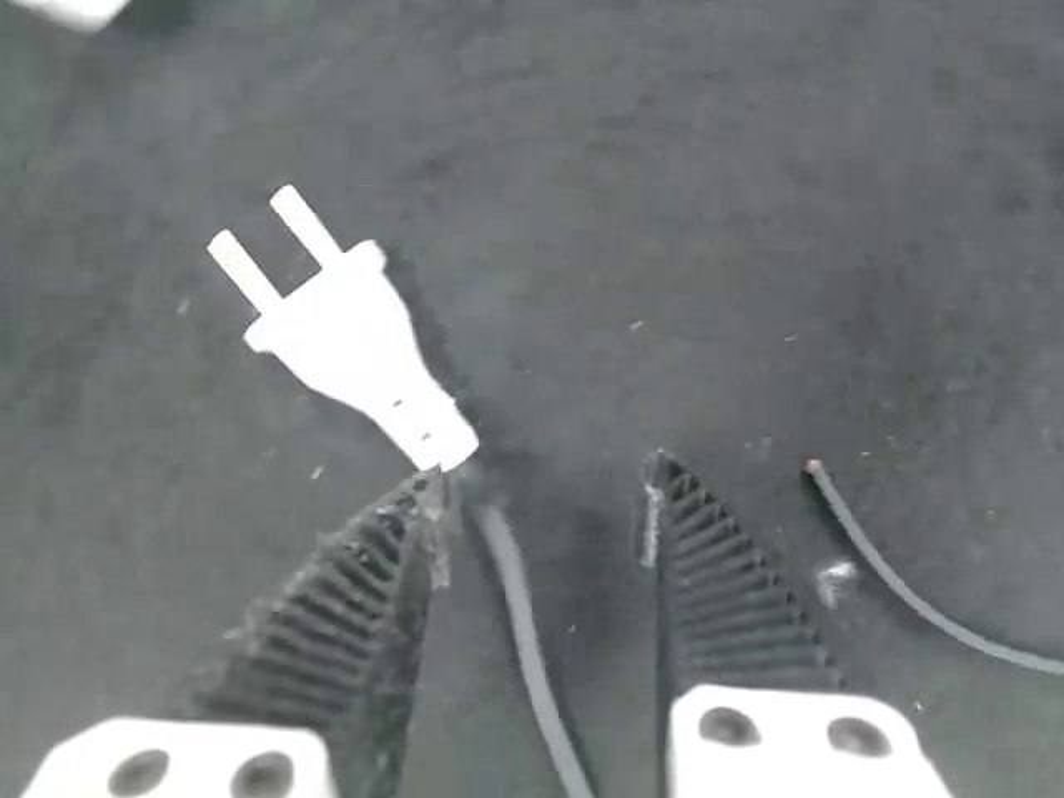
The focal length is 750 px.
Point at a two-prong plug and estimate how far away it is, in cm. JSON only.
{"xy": [346, 349], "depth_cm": 13.3}
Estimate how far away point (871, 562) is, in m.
0.163
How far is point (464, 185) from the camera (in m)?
0.130
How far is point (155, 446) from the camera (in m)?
0.134
